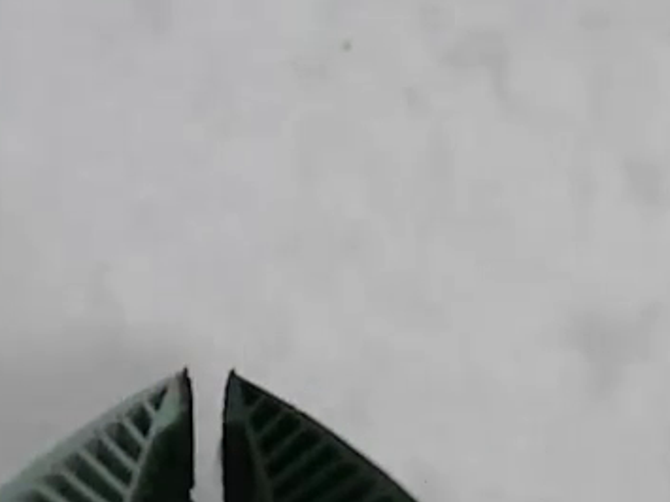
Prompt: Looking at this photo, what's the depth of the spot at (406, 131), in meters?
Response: I'd say 0.138 meters.

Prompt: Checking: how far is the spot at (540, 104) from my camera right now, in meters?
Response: Maybe 0.138 meters.

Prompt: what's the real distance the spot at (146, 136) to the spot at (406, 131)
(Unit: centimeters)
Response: ~4.2 centimeters

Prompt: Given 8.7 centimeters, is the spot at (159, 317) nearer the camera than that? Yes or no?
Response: No.

